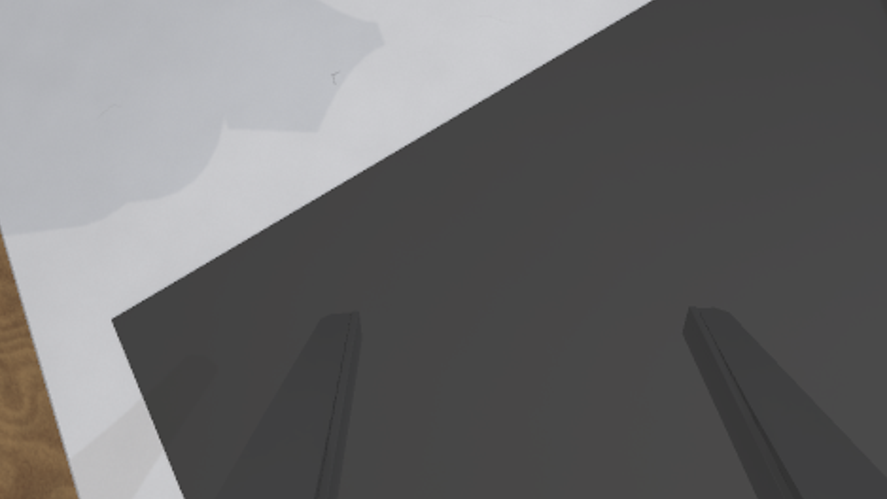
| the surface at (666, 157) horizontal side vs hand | right |
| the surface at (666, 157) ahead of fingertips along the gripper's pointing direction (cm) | 9.9 |
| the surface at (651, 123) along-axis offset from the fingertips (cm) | 10.7 |
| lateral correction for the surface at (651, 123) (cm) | right: 5.3 |
